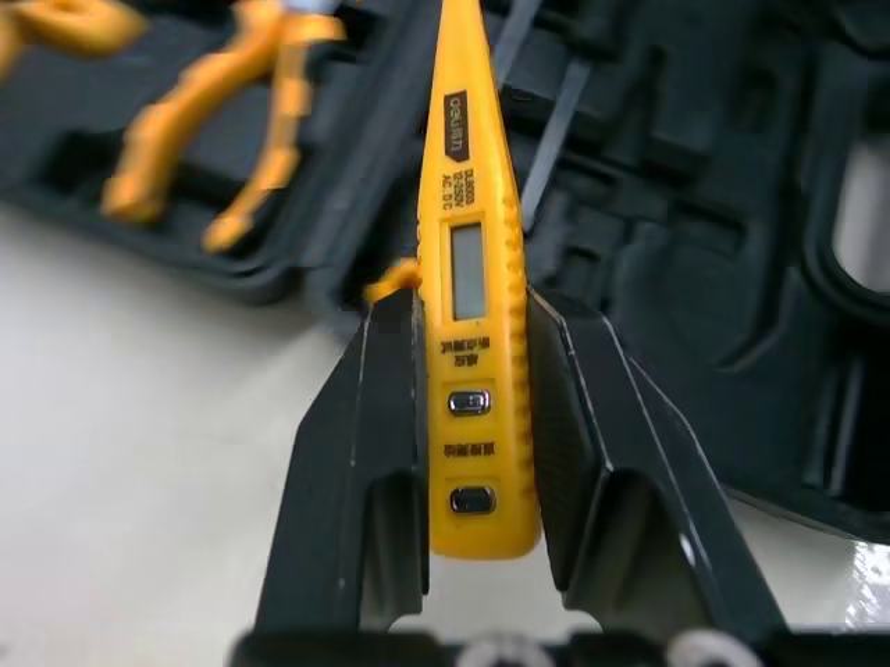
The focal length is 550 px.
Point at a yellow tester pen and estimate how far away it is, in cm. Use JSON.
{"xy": [483, 500], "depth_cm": 7.8}
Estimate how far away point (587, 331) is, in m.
0.07
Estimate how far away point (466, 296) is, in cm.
8.7
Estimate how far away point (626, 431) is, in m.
0.06
